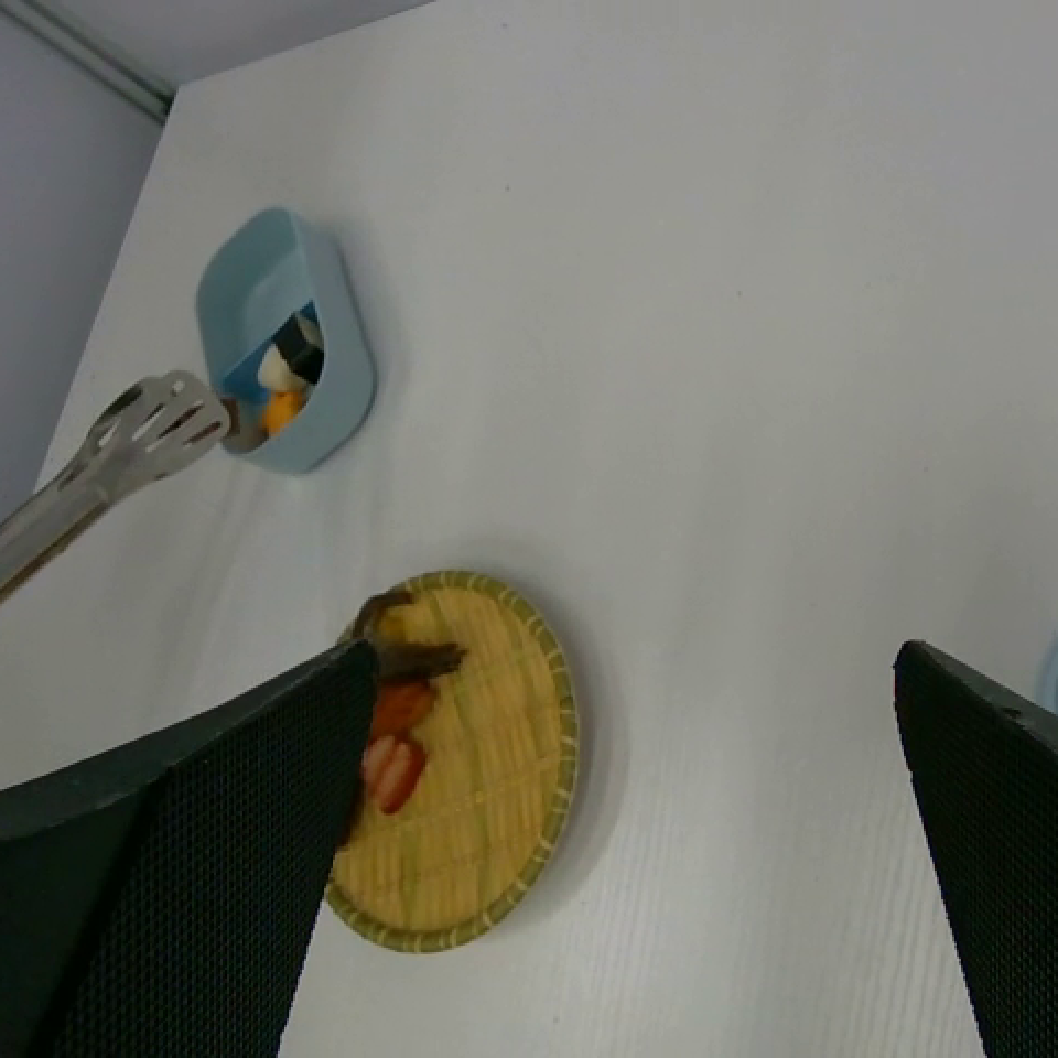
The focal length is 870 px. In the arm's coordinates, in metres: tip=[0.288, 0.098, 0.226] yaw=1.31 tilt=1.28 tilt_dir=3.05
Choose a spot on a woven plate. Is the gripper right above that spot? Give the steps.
Woven plate: pixel (426, 876)
Spot straight below the gripper: (908, 766)
Error right in the picture ~ -0.225 m
Error up in the picture ~ -0.040 m
Picture right, in the arm's axes = (cos(yaw), sin(yaw)) = (cos(1.31), sin(1.31)) = (0.258, 0.966)
Picture up, in the arm's axes = (-sin(yaw), cos(yaw)) = (-0.966, 0.258)
Move = error right * picture right + error up * picture up = -0.225 * (0.258, 0.966) + (-0.040) * (-0.966, 0.258) = (-0.019, -0.228) m
Target = tip + move = (0.288, 0.098) + (-0.019, -0.228) = (0.269, -0.130) m
Length of the move = sqrt((-0.019)**2 + (-0.228)**2) = 0.229 m
Lined up (within 0.02 m)? 0.229 >= 0.02, so no
